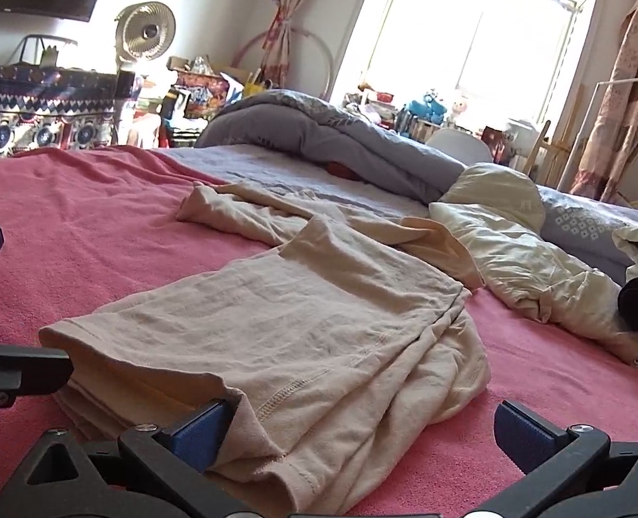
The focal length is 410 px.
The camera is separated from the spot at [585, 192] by 1.96 m.
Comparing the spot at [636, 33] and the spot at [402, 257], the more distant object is the spot at [636, 33].
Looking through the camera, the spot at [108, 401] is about 0.13 m away.
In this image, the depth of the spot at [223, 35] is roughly 2.38 m.
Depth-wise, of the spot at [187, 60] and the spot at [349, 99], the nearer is the spot at [187, 60].
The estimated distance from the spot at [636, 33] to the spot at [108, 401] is 2.91 m.
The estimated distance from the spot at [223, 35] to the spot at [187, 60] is 0.43 m.
